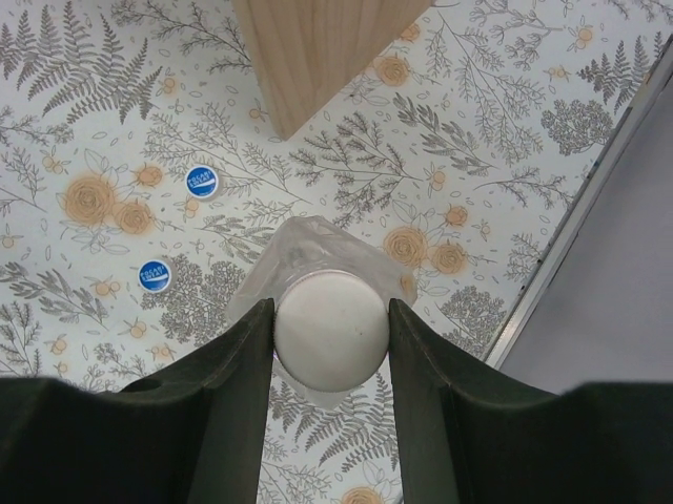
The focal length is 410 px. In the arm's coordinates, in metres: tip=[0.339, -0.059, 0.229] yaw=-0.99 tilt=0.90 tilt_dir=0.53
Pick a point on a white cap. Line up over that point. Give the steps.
White cap: at (330, 333)
Where the gripper would land: (333, 309)
Offset right in the picture ~ -0.002 m
Offset up in the picture ~ -0.006 m
Picture right, in the arm's axes = (cos(yaw), sin(yaw)) = (cos(-0.99), sin(-0.99)) = (0.549, -0.836)
Picture up, in the arm's axes = (-sin(yaw), cos(yaw)) = (0.836, 0.549)
Move = offset right * picture right + offset up * picture up = -0.002 * (0.549, -0.836) + (-0.006) * (0.836, 0.549) = (-0.006, -0.002) m
New position = tip + move = (0.339, -0.059) + (-0.006, -0.002) = (0.333, -0.061) m
Distance to move = sqrt((-0.006)**2 + (-0.002)**2) = 0.006 m
Lined up before the move (within 0.02 m)? 0.006 < 0.02, so yes
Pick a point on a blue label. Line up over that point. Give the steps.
Blue label: at (202, 177)
Where the gripper would land: (333, 309)
Offset right in the picture ~ -0.100 m
Offset up in the picture ~ 0.090 m
Picture right, in the arm's axes = (cos(yaw), sin(yaw)) = (cos(-0.99), sin(-0.99)) = (0.549, -0.836)
Picture up, in the arm's axes = (-sin(yaw), cos(yaw)) = (0.836, 0.549)
Move = offset right * picture right + offset up * picture up = -0.100 * (0.549, -0.836) + 0.090 * (0.836, 0.549) = (0.020, 0.133) m
New position = tip + move = (0.339, -0.059) + (0.020, 0.133) = (0.359, 0.074) m
Distance to move = sqrt(0.020**2 + 0.133**2) = 0.134 m
Lined up before the move (within 0.02 m)? 0.134 >= 0.02, so no
